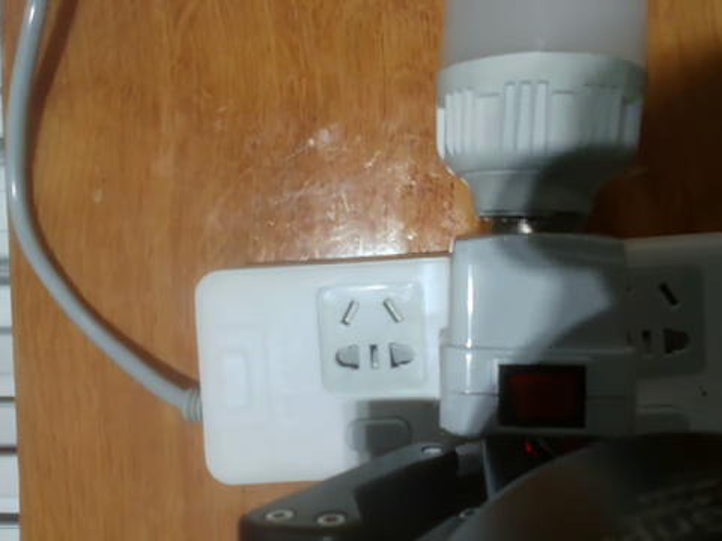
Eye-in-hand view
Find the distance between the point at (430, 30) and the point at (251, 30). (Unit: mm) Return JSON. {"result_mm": 66}
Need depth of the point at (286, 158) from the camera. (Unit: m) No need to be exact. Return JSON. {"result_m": 0.25}
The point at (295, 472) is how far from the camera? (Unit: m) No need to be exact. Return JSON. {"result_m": 0.23}
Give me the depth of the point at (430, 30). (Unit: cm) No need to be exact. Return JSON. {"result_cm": 25}
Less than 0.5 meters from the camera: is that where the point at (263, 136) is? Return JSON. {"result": true}
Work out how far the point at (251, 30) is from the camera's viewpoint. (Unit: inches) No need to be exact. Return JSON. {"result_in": 10}
